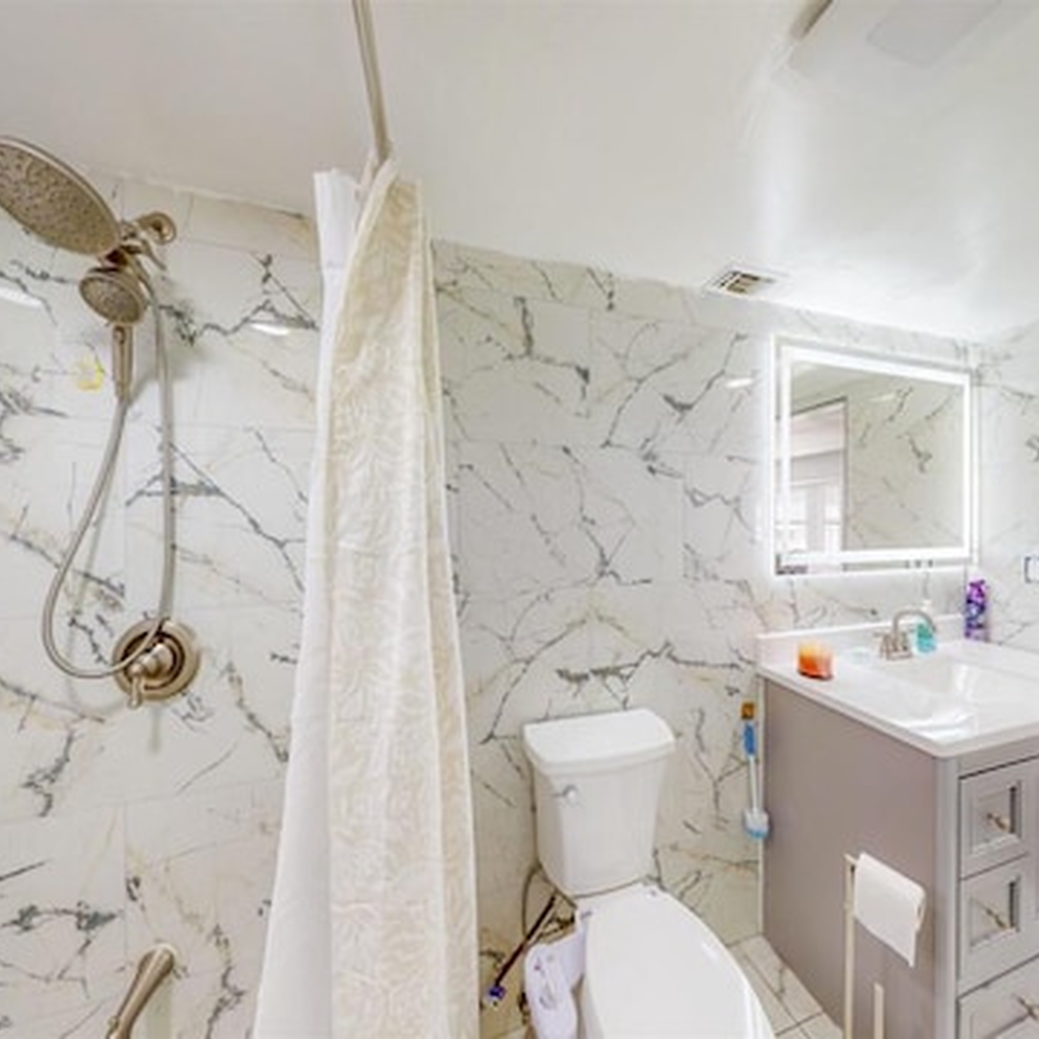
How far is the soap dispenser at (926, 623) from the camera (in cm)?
185.4
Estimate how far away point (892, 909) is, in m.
1.181
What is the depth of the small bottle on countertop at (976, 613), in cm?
202.1
